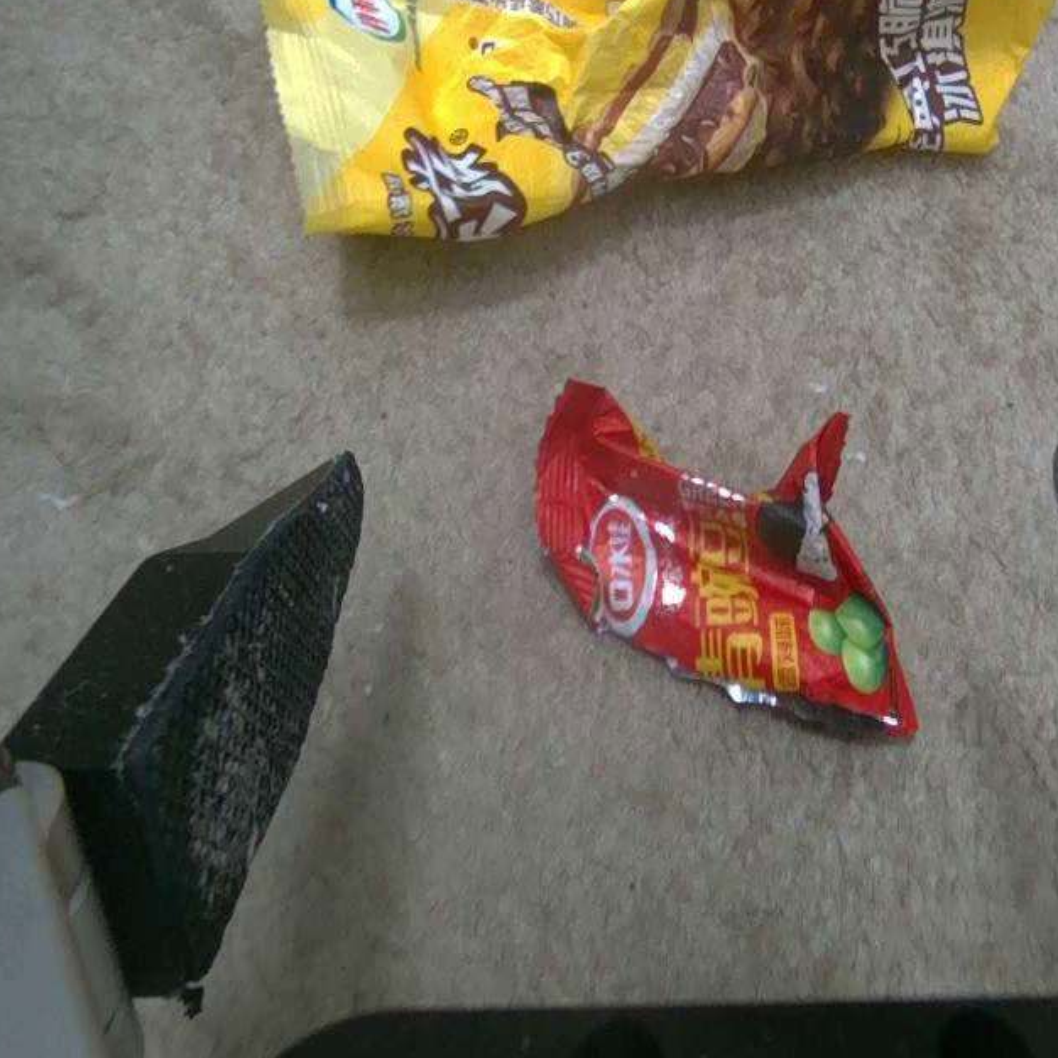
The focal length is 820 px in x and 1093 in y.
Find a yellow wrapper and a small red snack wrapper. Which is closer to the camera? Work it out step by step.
Yellow wrapper: pixel (668, 66), depth: about 18.7 cm
Small red snack wrapper: pixel (719, 590), depth: about 14.6 cm
Depths: 14.6 < 18.7
Closer to the camera: small red snack wrapper
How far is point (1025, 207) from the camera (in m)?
0.226
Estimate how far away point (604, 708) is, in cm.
14.4
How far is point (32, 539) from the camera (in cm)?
13.5
